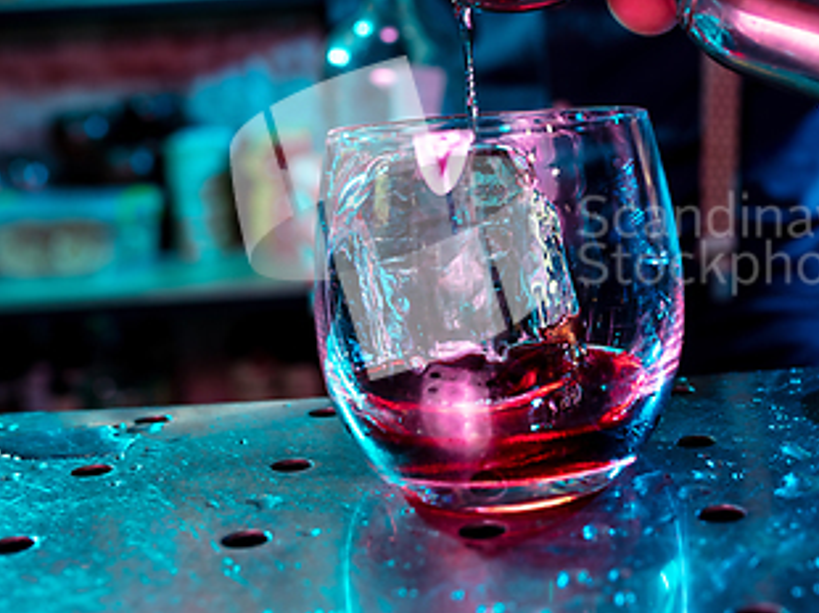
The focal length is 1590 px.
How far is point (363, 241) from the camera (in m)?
0.340
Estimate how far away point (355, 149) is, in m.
0.339
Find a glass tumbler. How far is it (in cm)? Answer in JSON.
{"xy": [500, 299], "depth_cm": 33.2}
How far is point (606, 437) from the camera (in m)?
0.339
